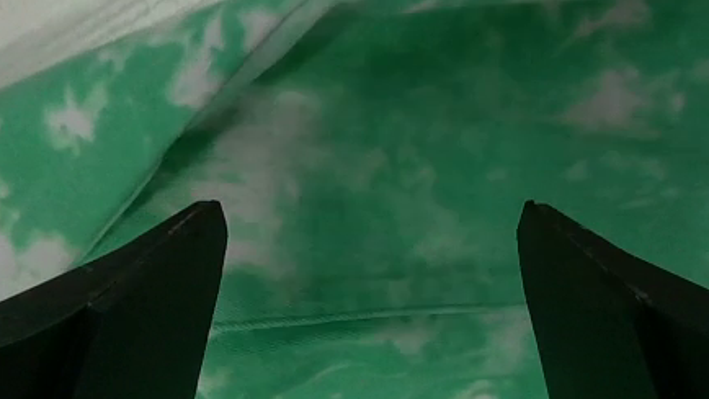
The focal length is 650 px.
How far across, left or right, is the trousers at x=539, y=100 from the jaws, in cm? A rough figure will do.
right 5

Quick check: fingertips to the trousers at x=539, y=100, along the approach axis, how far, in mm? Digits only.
44

